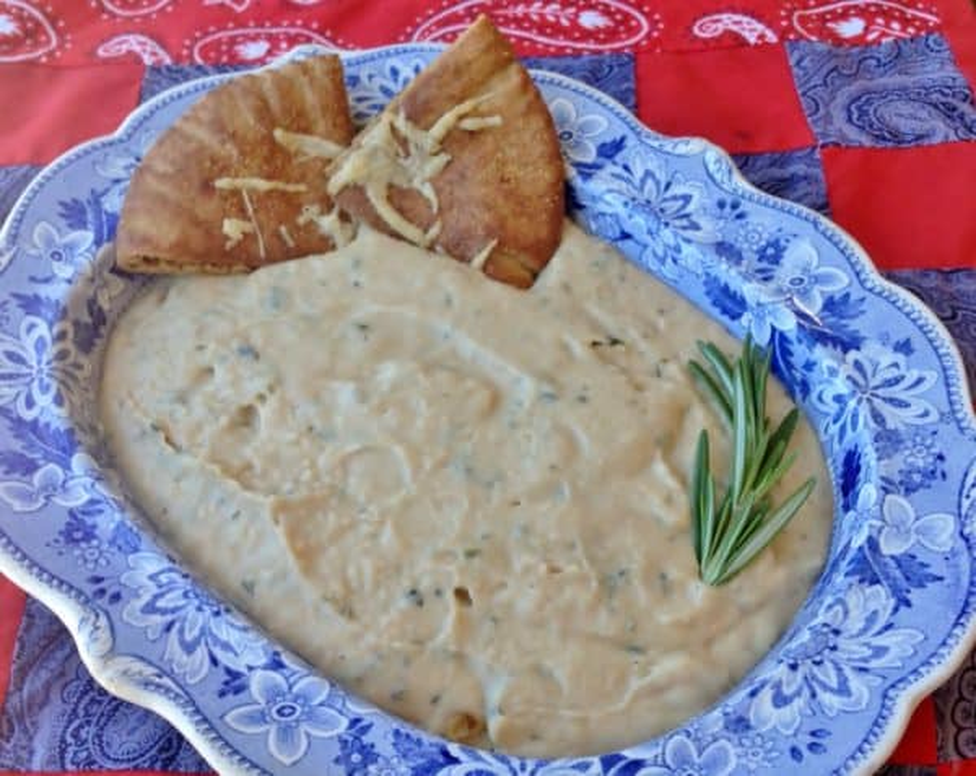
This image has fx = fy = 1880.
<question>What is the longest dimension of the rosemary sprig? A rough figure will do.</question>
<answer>~68 mm</answer>
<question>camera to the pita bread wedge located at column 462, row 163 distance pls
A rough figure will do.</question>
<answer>~594 mm</answer>
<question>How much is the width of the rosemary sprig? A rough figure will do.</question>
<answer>~33 mm</answer>
